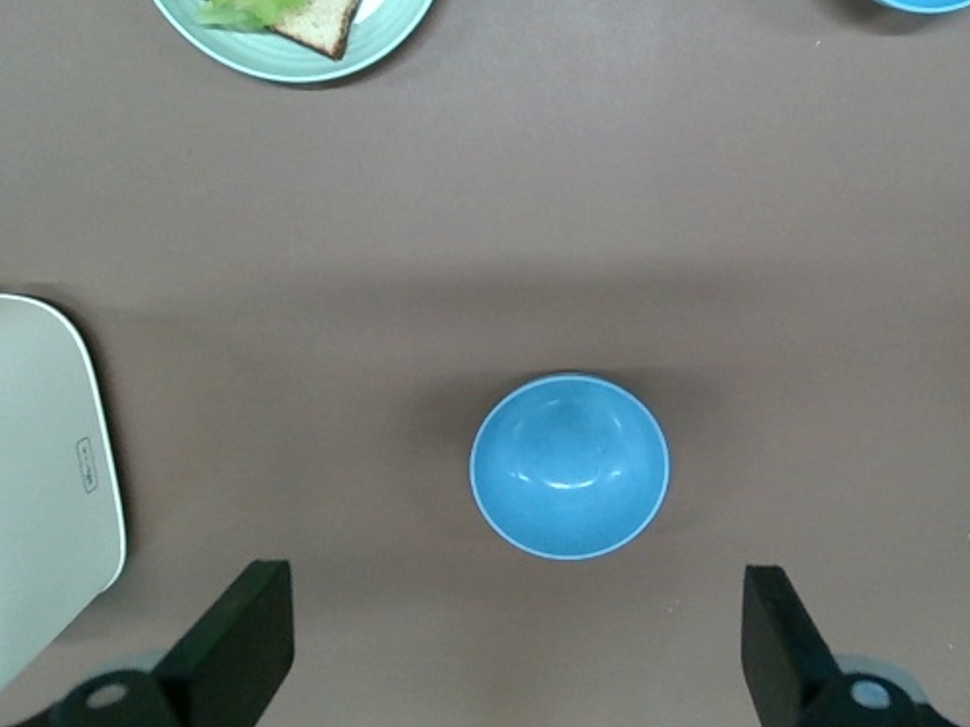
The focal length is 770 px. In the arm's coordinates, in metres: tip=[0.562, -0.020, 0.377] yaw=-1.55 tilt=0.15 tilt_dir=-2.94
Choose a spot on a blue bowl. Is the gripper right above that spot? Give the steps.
Blue bowl: pixel (570, 456)
Spot straight below the gripper: (540, 253)
Gap right in the picture ≈ 0.019 m
Gap up in the picture ≈ -0.148 m
Picture right, in the arm's axes = (cos(yaw), sin(yaw)) = (cos(-1.55), sin(-1.55)) = (0.021, -1.000)
Picture up, in the arm's axes = (-sin(yaw), cos(yaw)) = (1.000, 0.021)
Move = gap right × picture right + gap up × picture up = 0.019 × (0.021, -1.000) + (-0.148) × (1.000, 0.021) = (-0.148, -0.022) m
Goal = tip + move = (0.562, -0.020) + (-0.148, -0.022) = (0.414, -0.042) m
Distance to move = √((-0.148)² + (-0.022)²) = 0.150 m
Lined up (within 0.02 m)? 0.150 ≥ 0.02, so no
